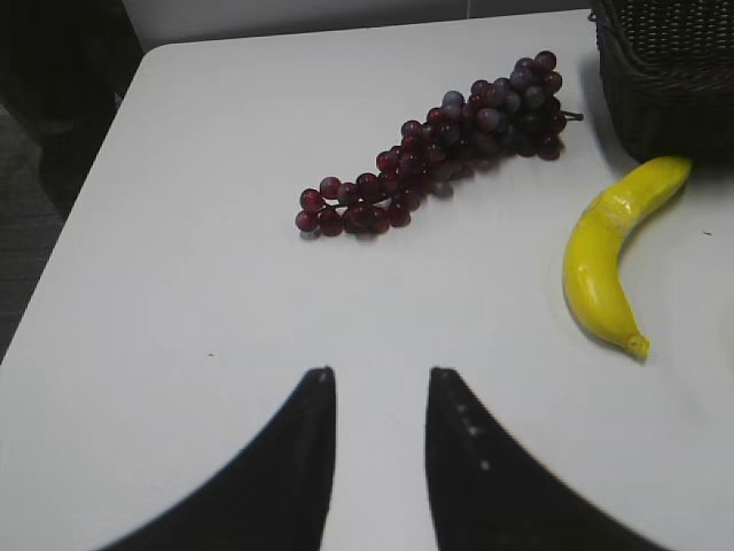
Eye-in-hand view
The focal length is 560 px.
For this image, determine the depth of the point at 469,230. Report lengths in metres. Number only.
0.417
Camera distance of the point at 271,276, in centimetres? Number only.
40.9
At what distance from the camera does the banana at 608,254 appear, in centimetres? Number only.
35.7
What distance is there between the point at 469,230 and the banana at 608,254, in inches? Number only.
3.9
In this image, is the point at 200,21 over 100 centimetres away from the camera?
Nope.
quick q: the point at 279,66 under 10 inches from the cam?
Nope.
